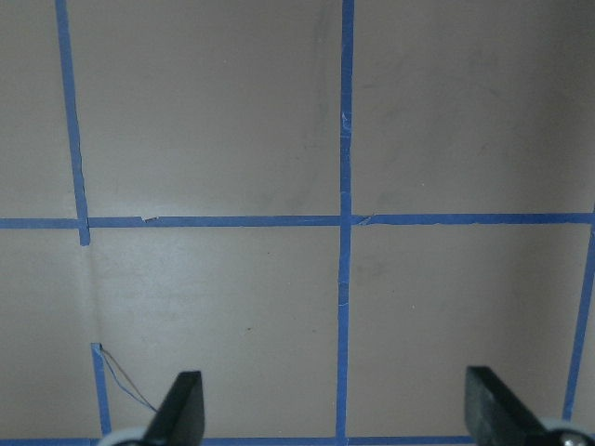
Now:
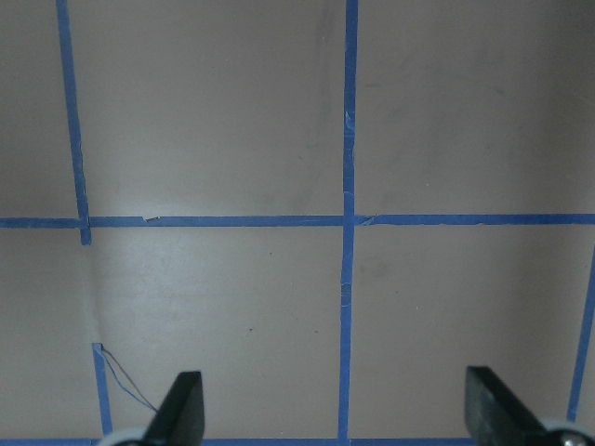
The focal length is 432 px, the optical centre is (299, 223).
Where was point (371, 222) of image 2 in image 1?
[368, 222]
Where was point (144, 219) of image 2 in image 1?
[143, 219]
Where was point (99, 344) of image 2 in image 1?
[98, 344]
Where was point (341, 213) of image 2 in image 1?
[338, 213]
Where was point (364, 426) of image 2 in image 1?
[362, 425]
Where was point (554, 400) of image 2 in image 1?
[550, 398]
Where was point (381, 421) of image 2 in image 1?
[379, 420]
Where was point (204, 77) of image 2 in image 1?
[202, 79]
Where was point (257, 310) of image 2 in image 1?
[255, 310]
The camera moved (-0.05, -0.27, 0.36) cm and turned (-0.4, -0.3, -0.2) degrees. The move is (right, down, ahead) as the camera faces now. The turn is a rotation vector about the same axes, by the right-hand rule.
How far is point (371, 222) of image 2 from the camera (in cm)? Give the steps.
In image 1: (368, 222)
Lens distortion: small
With the camera's turn undone = (368, 222) rotated by (0.4, 0.3, 0.2) degrees = (370, 219)
Shift in y = 219 - 222 = -3 px, too small to triangulate
Depth: about 40.2 cm
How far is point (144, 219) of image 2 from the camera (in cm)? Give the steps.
In image 1: (143, 219)
Lens distortion: small
With the camera's turn undone = (143, 219) rotated by (0.4, 0.3, 0.2) degrees = (146, 215)
Shift in y = 215 - 219 = -4 px, too small to triangulate
Depth: about 40.1 cm
